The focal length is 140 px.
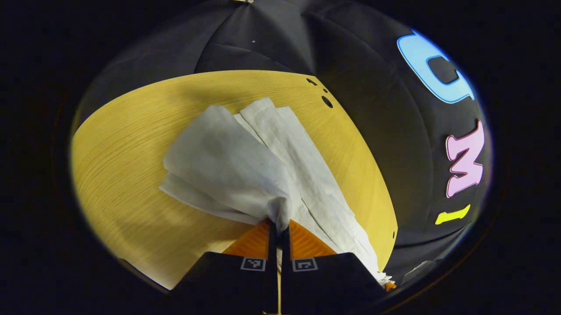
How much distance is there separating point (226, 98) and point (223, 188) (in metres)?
0.13

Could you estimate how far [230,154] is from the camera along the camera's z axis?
0.13m

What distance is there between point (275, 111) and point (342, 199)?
20.5 centimetres

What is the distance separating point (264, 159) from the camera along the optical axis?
0.498ft

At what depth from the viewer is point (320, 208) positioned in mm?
182

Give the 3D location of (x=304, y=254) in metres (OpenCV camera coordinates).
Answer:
(0.016, 0.072, 0.072)

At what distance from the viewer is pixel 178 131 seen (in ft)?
0.34

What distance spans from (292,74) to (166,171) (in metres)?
0.39

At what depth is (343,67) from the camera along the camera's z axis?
34.5cm

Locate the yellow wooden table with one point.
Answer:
[126,131]

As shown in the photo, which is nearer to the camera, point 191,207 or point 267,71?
point 191,207

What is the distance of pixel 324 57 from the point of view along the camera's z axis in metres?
0.36

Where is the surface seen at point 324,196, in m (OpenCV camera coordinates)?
(0.066, 0.062, 0.196)

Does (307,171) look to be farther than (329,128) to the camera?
No

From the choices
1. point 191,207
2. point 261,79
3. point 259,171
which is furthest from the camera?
point 261,79

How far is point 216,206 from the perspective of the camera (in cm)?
11.3

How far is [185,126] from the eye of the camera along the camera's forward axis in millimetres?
111

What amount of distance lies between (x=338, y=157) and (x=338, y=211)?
0.443 ft
